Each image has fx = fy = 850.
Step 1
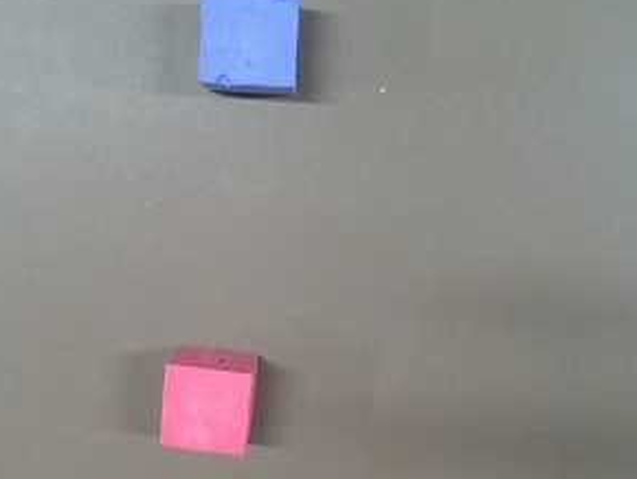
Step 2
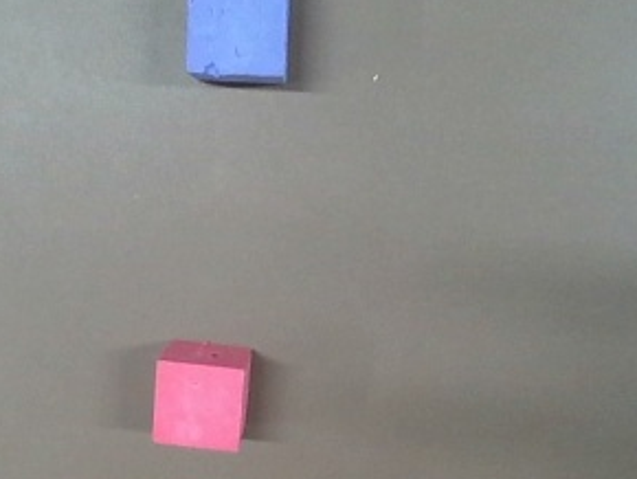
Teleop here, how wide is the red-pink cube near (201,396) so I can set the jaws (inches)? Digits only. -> 2.5
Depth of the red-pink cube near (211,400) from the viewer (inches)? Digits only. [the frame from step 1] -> 22.8
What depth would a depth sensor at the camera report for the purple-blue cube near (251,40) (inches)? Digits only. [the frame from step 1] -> 20.9
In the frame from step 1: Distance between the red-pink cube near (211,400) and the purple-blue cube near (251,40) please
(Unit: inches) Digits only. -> 9.2
